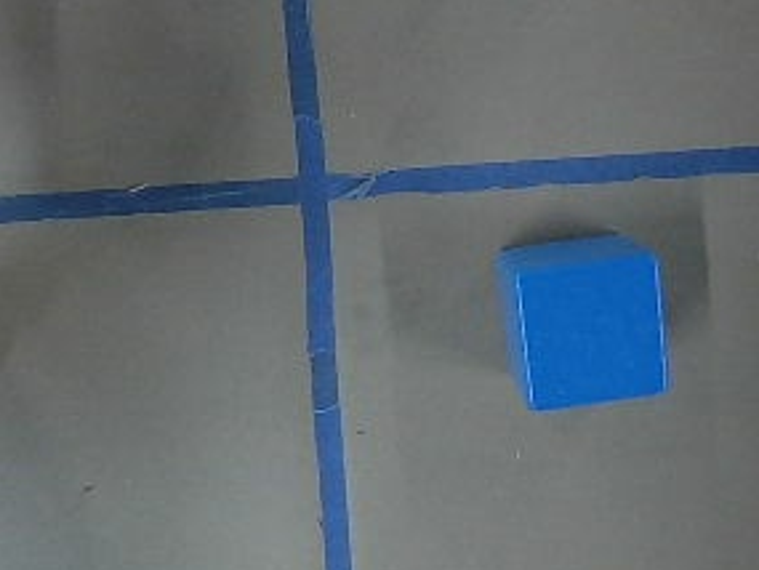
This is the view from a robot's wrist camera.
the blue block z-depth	414 millimeters
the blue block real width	53 millimeters
